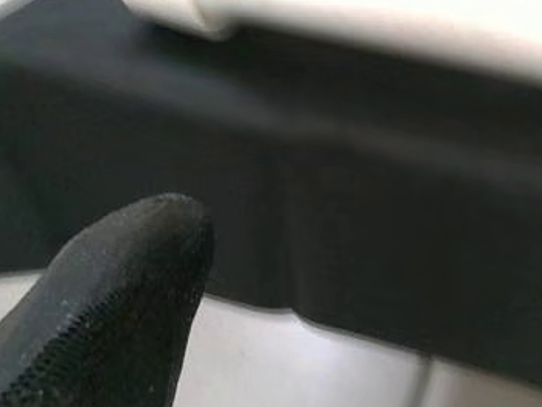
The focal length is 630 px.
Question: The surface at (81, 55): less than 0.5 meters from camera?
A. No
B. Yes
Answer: B

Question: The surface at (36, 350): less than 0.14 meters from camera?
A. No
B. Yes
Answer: B

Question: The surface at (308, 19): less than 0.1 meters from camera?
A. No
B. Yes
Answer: A

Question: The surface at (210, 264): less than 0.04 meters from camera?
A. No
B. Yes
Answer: A

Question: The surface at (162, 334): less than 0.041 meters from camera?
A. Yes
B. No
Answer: B

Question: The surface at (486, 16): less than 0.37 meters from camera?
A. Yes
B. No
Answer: A

